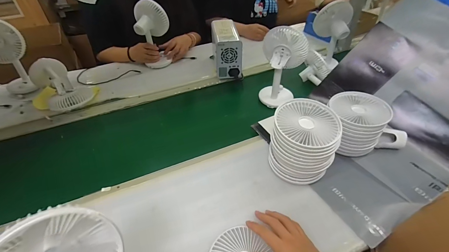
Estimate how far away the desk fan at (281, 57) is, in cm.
70.7
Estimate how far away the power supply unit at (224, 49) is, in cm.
87.8
